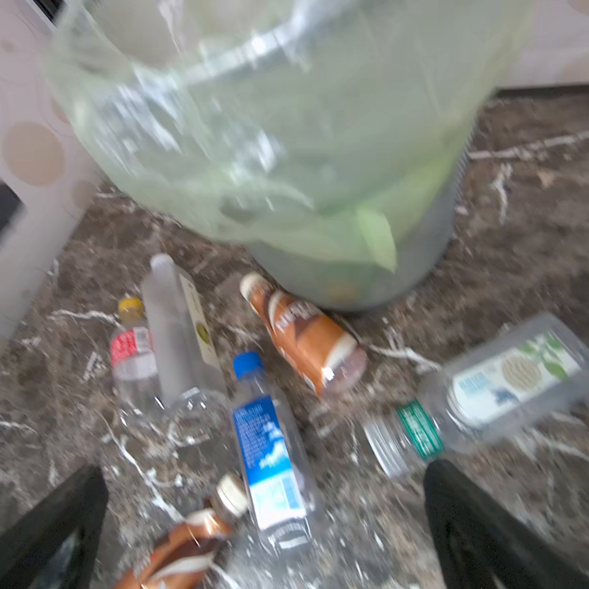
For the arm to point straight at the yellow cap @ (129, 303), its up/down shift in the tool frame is 4.8 in down.
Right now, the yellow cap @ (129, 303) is 15.3 in from the gripper tips.
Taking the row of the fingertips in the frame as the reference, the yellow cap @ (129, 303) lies above it.
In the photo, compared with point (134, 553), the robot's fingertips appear higher.
